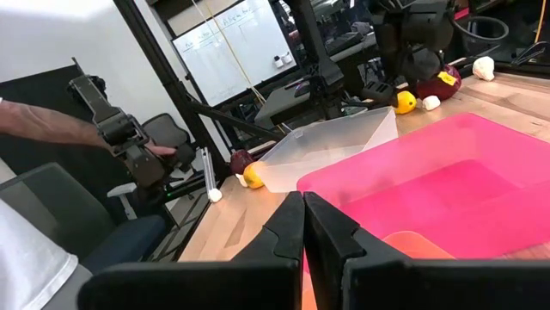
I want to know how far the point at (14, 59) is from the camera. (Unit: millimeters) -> 2114mm
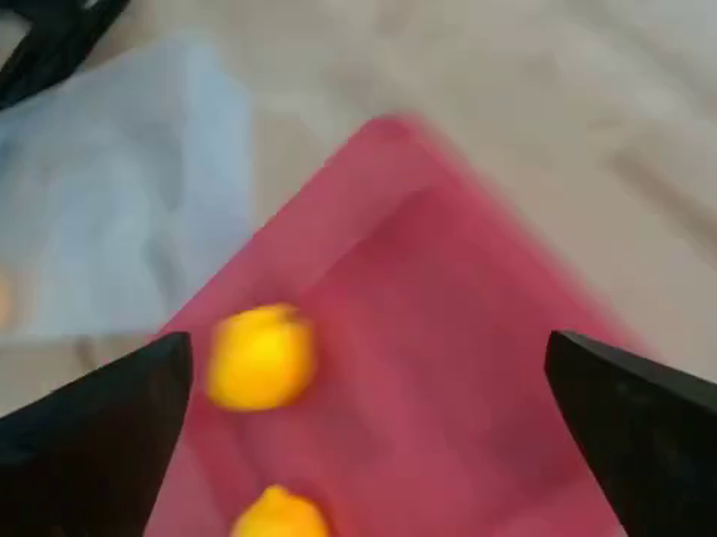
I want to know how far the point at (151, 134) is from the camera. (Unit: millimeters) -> 391mm
